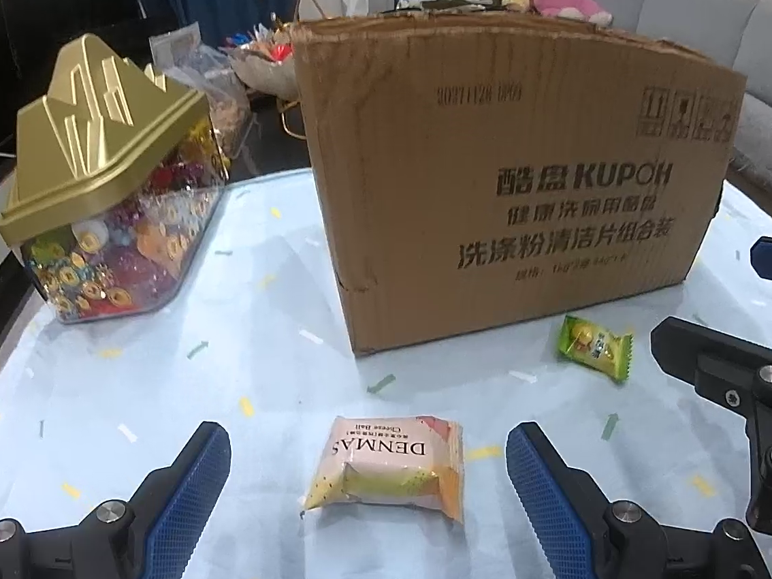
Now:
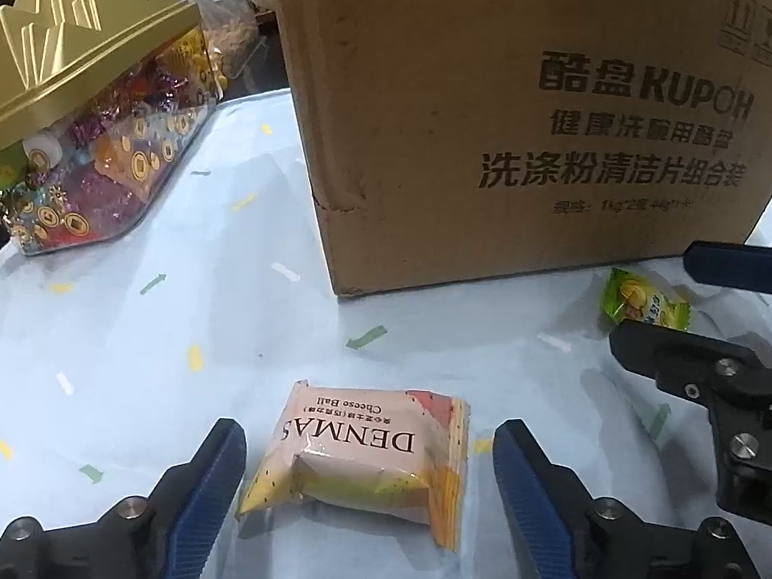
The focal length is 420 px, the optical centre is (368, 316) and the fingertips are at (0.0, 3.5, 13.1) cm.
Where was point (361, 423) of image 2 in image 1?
[388, 439]
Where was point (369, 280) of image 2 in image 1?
[380, 341]
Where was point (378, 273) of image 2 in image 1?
[386, 335]
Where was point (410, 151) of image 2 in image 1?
[407, 248]
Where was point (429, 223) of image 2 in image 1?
[422, 296]
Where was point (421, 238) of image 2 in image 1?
[417, 307]
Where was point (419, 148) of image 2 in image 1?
[413, 245]
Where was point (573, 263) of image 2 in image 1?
[534, 315]
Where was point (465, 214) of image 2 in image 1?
[450, 287]
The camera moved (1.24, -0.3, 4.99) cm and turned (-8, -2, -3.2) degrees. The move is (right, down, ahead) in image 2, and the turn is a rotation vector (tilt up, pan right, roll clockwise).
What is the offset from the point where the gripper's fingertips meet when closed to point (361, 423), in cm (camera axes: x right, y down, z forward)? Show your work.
Same point in image 1: (388, 439)
Lens distortion: small
Corrected for the turn = (388, 439) rotated by (8, 2, 3.2) degrees = (397, 379)
Parallax in y = 379 − 423 = -44 px
Pixels from centre = 379 − 316 = 63 px
Depth = (focal length × move down − pixels from centre × move ahead) ÷ parallax = (420 × (-0.3) − 63 × 4.99) ÷ (-44) = (-126 − 314.37) ÷ (-44) = -440.37 ÷ (-44) = 10.0 cm
Right of the camera = (x − centre x) × depth ÷ focal length = (361 − 368) × 10.0 ÷ 420 = -0.2 cm
Down from the camera = (y − centre y) × depth ÷ focal length = (423 − 316) × 10.0 ÷ 420 = 2.5 cm
Offset = (right, down, depth) − fingertips = (-0.2, 2.5, 10.0) − (0.0, 3.5, 13.1) = (-0.2, -1.0, -3.1) cm
Is that point where the fingertips would close? maybe
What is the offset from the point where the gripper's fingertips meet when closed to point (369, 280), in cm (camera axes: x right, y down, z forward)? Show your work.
Same point in image 1: (380, 341)
Lens distortion: small
Corrected for the turn = (380, 341) rotated by (8, 2, 3.2) degrees = (395, 283)
Parallax in x = 395 − 369 = 26 px
Pixels from centre = 395 − 368 = 27 px
Depth = (focal length × move right − pixels from centre × move ahead) ÷ parallax = (420 × 1.24 − 27 × 4.99) ÷ 26 = (520.8 − 134.73) ÷ 26 = 386.07 ÷ 26 = 14.8 cm
Right of the camera = (x − centre x) × depth ÷ focal length = (369 − 368) × 14.8 ÷ 420 = 0.0 cm
Down from the camera = (y − centre y) × depth ÷ focal length = (280 − 316) × 14.8 ÷ 420 = -1.3 cm
Offset = (right, down, depth) − fingertips = (0.0, -1.3, 14.8) − (0.0, 3.5, 13.1) = (0.0, -4.8, 1.7) cm
Is that point where the fingertips would close? no
